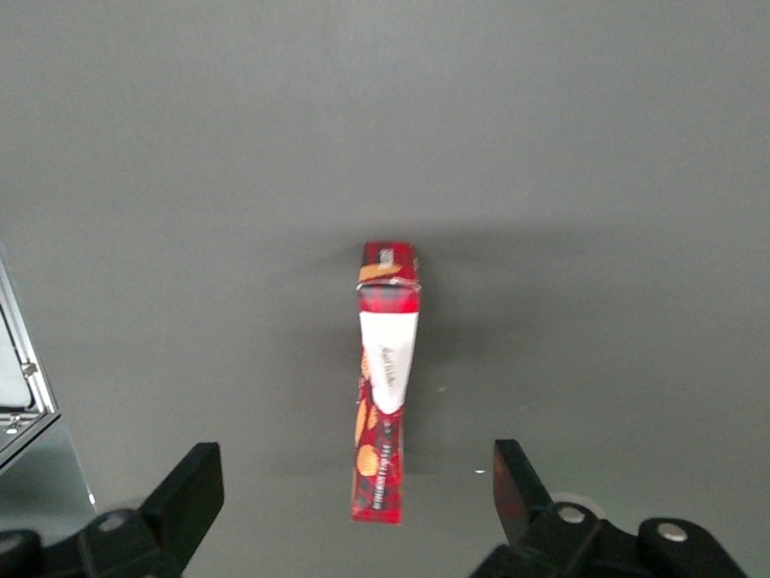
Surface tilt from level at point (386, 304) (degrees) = 8
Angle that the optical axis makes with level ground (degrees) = 69
